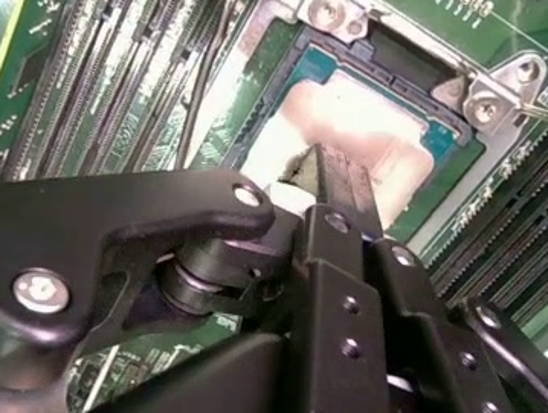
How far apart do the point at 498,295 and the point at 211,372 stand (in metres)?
0.134

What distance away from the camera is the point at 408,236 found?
177 mm

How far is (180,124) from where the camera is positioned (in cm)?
16.2

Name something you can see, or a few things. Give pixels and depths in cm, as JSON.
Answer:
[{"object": "cpu", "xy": [370, 115], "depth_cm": 15.2}]

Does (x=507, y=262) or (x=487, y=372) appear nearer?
(x=487, y=372)

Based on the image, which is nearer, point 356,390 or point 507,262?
point 356,390

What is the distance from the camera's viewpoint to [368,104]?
0.151 m

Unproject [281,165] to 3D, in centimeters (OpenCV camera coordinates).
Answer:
(0.2, -1.1, 16.0)

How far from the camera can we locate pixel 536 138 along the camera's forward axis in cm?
16.1

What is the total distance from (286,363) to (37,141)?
110mm

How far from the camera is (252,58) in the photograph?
0.501 ft

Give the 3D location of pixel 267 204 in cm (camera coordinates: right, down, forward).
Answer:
(-0.1, 0.0, 11.9)

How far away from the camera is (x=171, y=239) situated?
0.103 metres

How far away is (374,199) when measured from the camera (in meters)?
0.163

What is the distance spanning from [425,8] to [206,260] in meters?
0.083

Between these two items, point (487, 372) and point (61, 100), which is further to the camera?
point (61, 100)

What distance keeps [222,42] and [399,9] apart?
0.143 feet

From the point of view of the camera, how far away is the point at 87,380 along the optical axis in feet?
0.706
